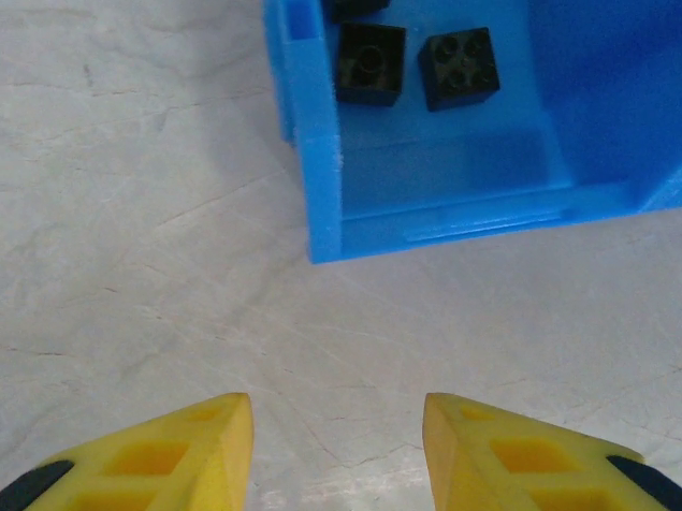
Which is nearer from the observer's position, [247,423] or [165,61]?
[247,423]

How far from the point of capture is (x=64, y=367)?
207 mm

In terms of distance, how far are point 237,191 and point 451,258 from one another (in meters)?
0.119

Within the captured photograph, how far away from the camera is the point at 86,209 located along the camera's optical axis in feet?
0.681

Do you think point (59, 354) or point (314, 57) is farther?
point (59, 354)

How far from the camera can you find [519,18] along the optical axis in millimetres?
231

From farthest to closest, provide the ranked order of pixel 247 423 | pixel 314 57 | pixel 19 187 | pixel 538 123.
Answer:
pixel 538 123 > pixel 19 187 > pixel 314 57 > pixel 247 423

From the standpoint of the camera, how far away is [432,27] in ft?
0.744

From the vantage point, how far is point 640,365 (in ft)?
0.799

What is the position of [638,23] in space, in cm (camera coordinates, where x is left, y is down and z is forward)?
(-11.9, -9.3, 16.9)

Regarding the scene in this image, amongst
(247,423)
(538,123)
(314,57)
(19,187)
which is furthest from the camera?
(538,123)

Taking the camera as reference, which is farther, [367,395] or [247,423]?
[367,395]

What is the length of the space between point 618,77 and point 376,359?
0.564ft

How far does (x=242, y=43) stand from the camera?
0.708 ft

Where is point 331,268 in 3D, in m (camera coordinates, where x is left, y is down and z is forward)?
(0.005, 0.007, 0.222)

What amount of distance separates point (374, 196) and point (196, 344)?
120 millimetres

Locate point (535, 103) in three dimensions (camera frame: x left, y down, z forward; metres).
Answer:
(-0.107, -0.083, 0.232)

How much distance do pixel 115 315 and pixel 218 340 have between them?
0.053 metres

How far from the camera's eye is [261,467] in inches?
8.62

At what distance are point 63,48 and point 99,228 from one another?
0.091 m

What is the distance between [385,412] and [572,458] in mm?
172

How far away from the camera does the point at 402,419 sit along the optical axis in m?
0.228

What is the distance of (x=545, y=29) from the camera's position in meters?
0.224
